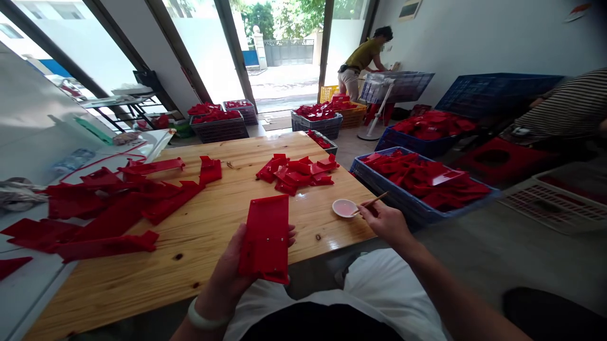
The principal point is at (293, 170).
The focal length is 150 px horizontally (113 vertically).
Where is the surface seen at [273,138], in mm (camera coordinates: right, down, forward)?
(-107, -229, 812)

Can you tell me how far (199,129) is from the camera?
1.82 m

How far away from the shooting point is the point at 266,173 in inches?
21.22

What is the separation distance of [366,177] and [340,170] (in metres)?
0.62

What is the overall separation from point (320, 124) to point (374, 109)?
1.01 meters

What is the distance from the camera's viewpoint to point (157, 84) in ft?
6.59

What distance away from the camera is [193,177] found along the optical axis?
1.850 ft

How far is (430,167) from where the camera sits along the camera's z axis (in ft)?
3.14

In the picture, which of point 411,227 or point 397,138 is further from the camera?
point 397,138

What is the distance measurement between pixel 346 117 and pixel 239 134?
157.8 centimetres

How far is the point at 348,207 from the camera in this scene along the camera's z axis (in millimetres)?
414

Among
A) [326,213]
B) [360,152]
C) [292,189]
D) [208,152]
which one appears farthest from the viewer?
[360,152]

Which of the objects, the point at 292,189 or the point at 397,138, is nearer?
the point at 292,189

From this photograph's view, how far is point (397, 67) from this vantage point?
2.33 metres

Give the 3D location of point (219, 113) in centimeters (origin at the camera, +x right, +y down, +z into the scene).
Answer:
(-97.9, -99.4, 195.8)

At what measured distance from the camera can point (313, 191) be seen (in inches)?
19.69

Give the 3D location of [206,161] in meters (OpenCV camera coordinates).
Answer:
(-0.351, -0.044, 0.605)

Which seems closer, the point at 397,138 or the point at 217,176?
the point at 217,176

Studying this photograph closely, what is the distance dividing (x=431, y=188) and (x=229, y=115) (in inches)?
87.50

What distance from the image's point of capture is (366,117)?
250.2cm

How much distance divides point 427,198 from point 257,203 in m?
0.97

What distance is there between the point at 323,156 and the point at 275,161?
0.719 feet

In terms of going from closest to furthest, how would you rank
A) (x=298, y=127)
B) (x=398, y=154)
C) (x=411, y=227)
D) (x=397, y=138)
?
1. (x=411, y=227)
2. (x=398, y=154)
3. (x=397, y=138)
4. (x=298, y=127)
